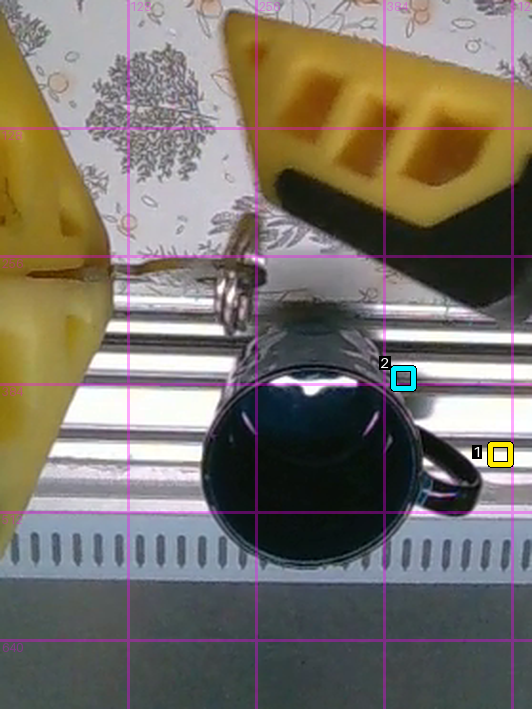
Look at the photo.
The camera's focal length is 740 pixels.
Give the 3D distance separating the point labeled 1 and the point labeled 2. Somewhere around 68 millimeters.
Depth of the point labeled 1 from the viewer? Close to 392 millimeters.
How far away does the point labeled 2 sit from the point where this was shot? The camera is 382 millimeters from the point labeled 2.
